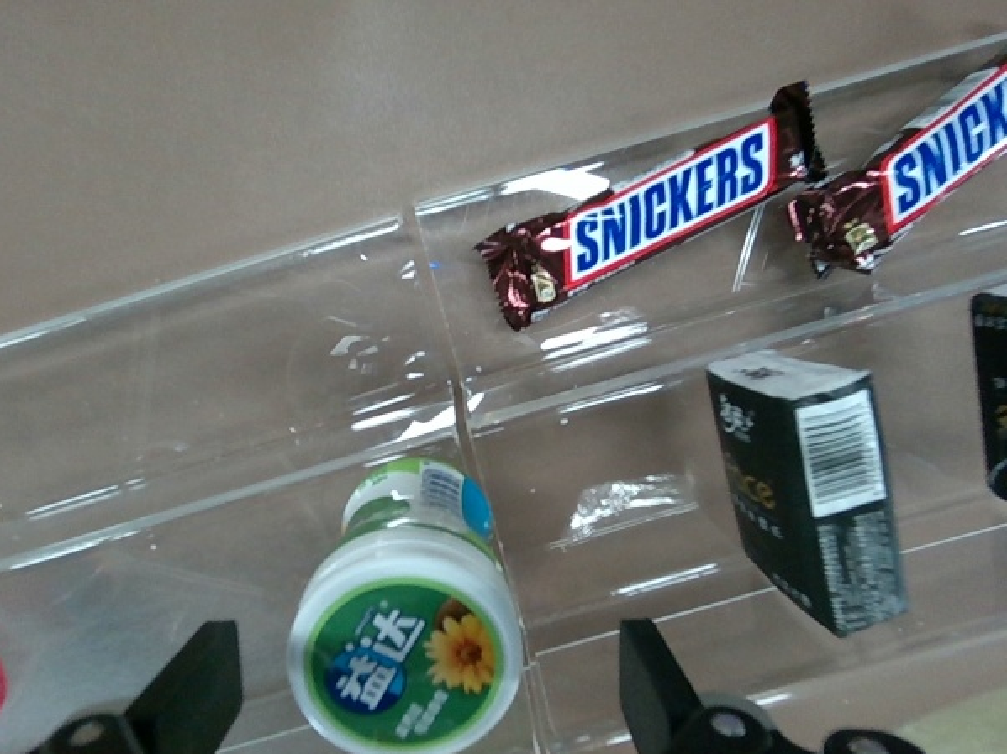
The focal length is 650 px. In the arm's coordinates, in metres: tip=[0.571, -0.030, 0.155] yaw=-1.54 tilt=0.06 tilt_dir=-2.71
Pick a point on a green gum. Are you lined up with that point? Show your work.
Green gum: pixel (409, 630)
Going straight down, the gripper lands at: (435, 626)
Offset right in the picture ~ -0.006 m
Offset up in the picture ~ 0.004 m
Picture right, in the arm's axes = (cos(yaw), sin(yaw)) = (cos(-1.54), sin(-1.54)) = (0.031, -1.000)
Picture up, in the arm's axes = (-sin(yaw), cos(yaw)) = (1.000, 0.031)
Move = offset right * picture right + offset up * picture up = -0.006 * (0.031, -1.000) + 0.004 * (1.000, 0.031) = (0.004, 0.006) m
Goal = tip + move = (0.571, -0.030) + (0.004, 0.006) = (0.575, -0.024) m
Length of the move = sqrt(0.004**2 + 0.006**2) = 0.007 m
Lined up (within 0.02 m)? 0.007 < 0.02, so yes
